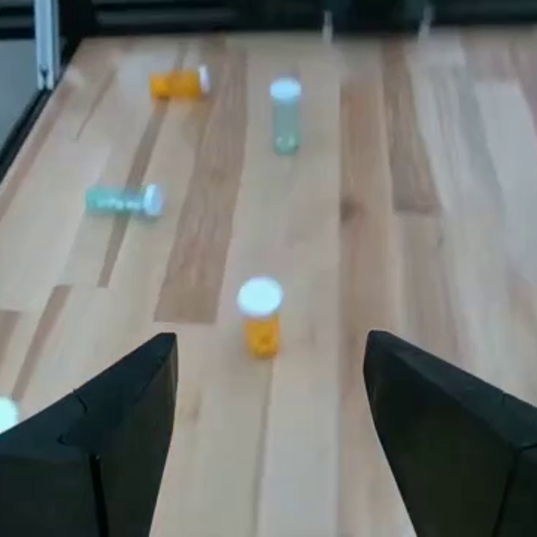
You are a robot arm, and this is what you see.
To be level with the small orange bottle at (260, 315), the gripper must still advance 0.157 m.
